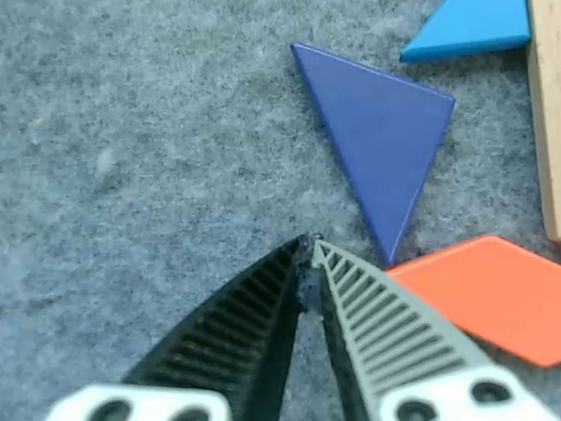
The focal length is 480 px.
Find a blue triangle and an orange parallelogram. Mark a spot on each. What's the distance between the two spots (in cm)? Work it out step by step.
Blue triangle: at (386, 122), depth ≈ 12.6 cm
Orange parallelogram: at (519, 301), depth ≈ 12.0 cm
Gap across the image ≈ 5.6 cm
Depth gap = 12.6 − 12.0 = 0.6 cm
Total distance = √(gap across the image² + depth gap²) = √(5.6² + 0.6²) = 5.6 cm
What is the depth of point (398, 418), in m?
0.070
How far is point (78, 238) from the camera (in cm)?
14.1
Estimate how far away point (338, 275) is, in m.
0.111
